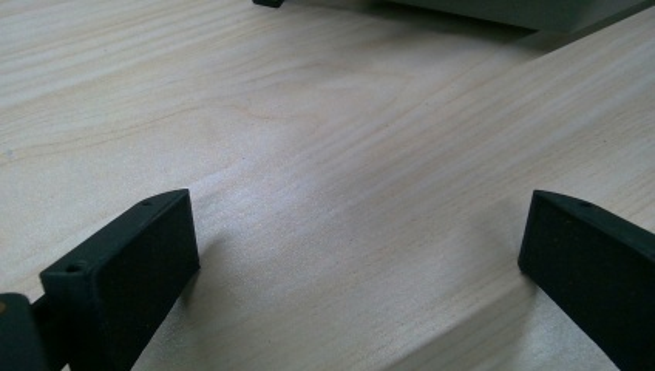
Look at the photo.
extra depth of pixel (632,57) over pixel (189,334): 4 centimeters
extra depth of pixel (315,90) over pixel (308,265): 2 centimeters
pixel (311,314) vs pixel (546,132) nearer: Pixel (311,314)
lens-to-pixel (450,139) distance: 9 centimeters
